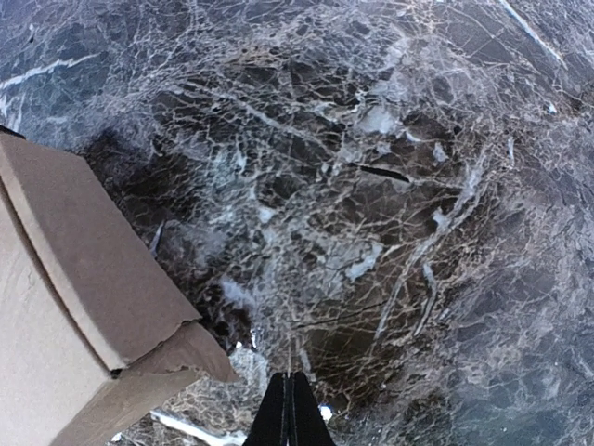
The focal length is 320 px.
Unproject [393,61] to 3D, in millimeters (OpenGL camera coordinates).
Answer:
(39, 60, -104)

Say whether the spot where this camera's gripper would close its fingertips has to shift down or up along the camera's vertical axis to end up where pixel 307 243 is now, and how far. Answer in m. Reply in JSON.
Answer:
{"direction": "up", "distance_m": 0.045}

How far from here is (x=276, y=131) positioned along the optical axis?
0.110 m

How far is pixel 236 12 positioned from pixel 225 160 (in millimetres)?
66

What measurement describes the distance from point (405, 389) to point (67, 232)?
4.98 inches

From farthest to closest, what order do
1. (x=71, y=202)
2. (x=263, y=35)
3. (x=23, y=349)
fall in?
(x=263, y=35), (x=71, y=202), (x=23, y=349)

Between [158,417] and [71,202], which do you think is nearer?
[71,202]

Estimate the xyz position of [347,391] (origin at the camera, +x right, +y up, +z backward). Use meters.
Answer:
(0.022, -0.062, -0.106)

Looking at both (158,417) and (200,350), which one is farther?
(158,417)

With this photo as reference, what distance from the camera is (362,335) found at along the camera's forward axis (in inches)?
4.16

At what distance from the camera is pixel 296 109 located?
0.109 meters

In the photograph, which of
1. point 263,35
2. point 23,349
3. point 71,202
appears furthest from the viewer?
point 263,35

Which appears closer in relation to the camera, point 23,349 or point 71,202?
point 23,349

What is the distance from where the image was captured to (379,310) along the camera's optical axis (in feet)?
0.344

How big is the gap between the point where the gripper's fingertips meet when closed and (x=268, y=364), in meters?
0.018

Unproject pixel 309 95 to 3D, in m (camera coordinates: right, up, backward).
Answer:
(0.008, 0.046, -0.108)

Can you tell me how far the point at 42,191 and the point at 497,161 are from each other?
155mm

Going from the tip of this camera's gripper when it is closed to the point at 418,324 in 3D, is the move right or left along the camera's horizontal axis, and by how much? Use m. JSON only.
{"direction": "right", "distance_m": 0.045}

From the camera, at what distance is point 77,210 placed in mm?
91

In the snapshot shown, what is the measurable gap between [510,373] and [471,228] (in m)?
0.063

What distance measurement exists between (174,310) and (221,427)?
5.9 centimetres

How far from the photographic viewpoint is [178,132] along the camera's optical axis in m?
0.116

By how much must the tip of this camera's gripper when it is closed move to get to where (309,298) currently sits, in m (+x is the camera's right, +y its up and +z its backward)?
(0.007, 0.026, -0.015)

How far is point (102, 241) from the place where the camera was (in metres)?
0.092

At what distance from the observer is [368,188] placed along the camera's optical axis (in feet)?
0.346

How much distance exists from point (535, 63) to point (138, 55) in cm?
17.4

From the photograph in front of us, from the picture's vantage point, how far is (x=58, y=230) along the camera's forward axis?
0.075 meters
